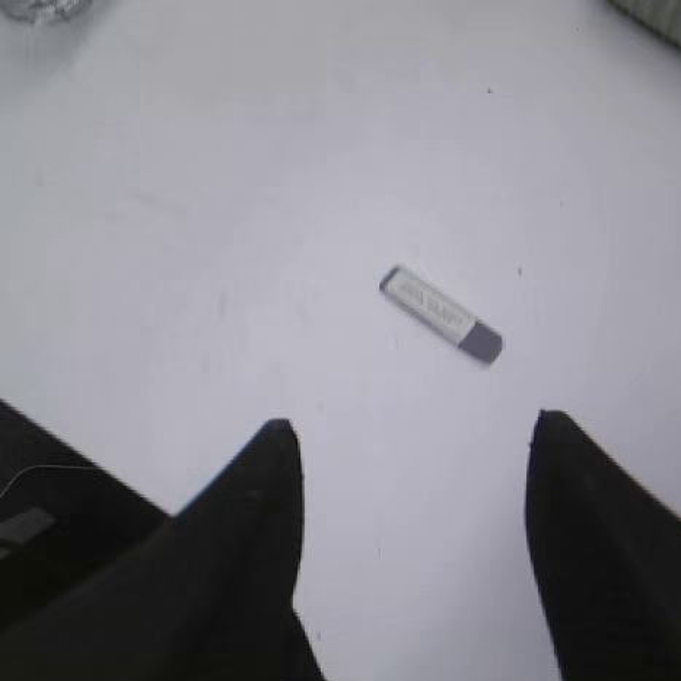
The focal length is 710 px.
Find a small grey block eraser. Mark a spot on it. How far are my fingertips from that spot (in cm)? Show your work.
Where the fingertips would meet: pixel (416, 473), depth ≈ 12.1 cm
Small grey block eraser: pixel (442, 312), depth ≈ 33.2 cm
Forward = object depth − fingertip depth = 33.2 − 12.1 = 21.1 cm
Right of the fingertips ≈ 1.0 cm
Down from the fingertips ≈ -3.0 cm
Straight-line distance = √(forward² + right² + down²) = √(21.1² + 1.0² + (-3.0)²) = 21.3 cm
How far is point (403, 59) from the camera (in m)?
0.366
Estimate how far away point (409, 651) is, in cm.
31.3
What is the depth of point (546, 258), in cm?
34.7
